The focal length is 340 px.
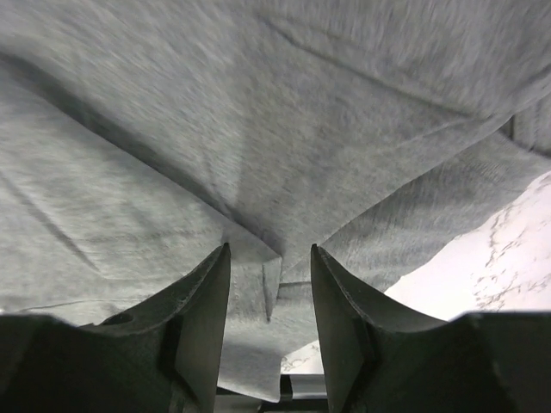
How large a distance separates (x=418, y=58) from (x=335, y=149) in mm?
43

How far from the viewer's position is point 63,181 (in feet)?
0.411

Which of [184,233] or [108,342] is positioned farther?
[184,233]

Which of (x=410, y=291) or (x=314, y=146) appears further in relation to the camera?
(x=410, y=291)

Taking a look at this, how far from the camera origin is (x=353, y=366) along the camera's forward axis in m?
0.070

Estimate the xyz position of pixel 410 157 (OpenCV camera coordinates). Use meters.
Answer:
(0.057, -0.021, 0.141)

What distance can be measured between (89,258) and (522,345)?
6.28 inches

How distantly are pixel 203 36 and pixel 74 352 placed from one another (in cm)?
10.0

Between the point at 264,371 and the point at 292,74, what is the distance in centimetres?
20.7

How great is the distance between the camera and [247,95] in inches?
4.79

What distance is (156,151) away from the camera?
13.3 cm

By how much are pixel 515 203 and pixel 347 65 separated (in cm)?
12.1

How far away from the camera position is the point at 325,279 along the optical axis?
10.7 centimetres

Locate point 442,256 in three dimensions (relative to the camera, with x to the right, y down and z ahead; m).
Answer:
(0.097, 0.029, 0.194)

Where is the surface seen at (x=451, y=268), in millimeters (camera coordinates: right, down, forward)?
(107, 37, 202)

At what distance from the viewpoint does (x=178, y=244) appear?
15.2cm

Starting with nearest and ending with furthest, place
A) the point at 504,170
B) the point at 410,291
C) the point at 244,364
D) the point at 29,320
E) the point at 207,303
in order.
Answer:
the point at 29,320 < the point at 207,303 < the point at 504,170 < the point at 410,291 < the point at 244,364

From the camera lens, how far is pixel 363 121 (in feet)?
0.428

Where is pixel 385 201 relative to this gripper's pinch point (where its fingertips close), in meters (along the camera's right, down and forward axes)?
(0.054, -0.023, 0.009)

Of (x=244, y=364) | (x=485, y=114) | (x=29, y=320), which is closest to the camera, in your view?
(x=29, y=320)

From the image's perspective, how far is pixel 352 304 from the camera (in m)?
0.083

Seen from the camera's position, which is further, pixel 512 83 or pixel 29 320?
pixel 512 83

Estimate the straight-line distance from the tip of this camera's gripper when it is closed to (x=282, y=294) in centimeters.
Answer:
5.8

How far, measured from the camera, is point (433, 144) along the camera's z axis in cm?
13.4

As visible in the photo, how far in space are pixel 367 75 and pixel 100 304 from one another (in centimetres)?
18.3

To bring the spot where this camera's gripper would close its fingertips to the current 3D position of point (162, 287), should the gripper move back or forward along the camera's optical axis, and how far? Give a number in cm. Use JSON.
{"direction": "forward", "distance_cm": 2.8}

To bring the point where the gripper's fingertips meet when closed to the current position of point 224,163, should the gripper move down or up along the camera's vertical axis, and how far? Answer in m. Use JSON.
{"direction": "up", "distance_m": 0.039}
